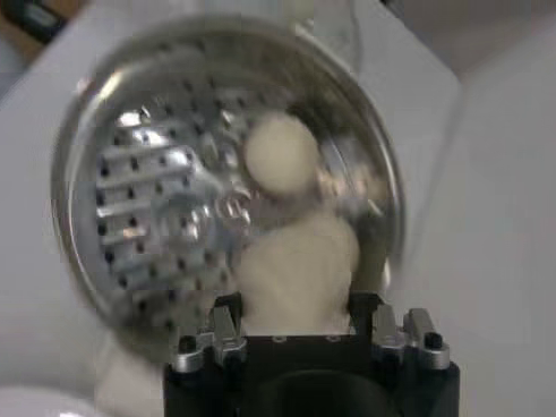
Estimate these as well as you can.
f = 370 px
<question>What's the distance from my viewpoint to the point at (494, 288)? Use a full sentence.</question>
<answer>The range from the camera to the point at (494, 288) is 49.4 cm.</answer>
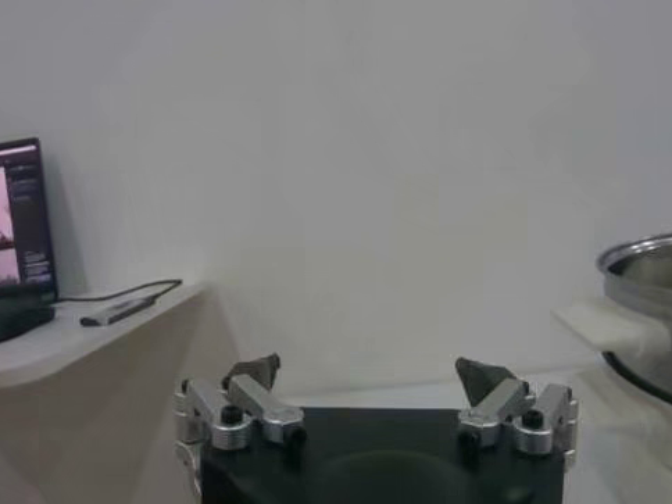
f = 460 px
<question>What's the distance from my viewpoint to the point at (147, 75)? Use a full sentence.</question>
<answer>The range from the camera to the point at (147, 75) is 70.9 cm.</answer>
